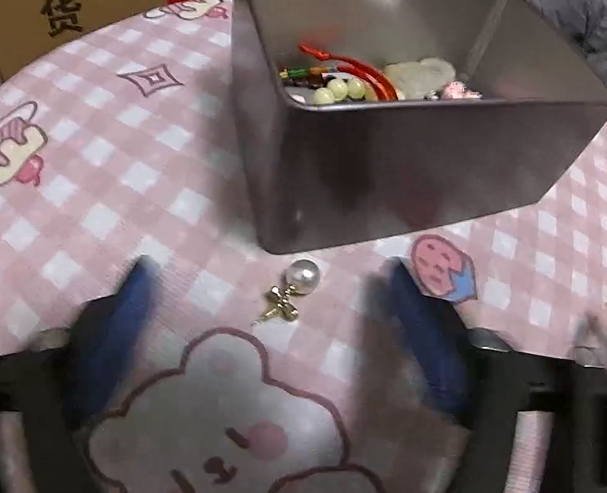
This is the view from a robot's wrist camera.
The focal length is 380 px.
camera distance difference the pink checked tablecloth @ (83, 169) vs the grey metal box @ (392, 169) ... 3.6 centimeters.
the spot at (222, 60) depth ... 17.5 centimeters.
the pearl earring @ (302, 277) depth estimate ... 13.0 centimeters.
Euclidean distance the grey metal box @ (392, 169) to the pink checked tablecloth @ (83, 169) ... 11.8 centimeters.
lens-to-spot at (102, 291) distance ... 11.5 centimeters.
distance camera to the pale pendant @ (349, 88) ... 15.6 centimeters.
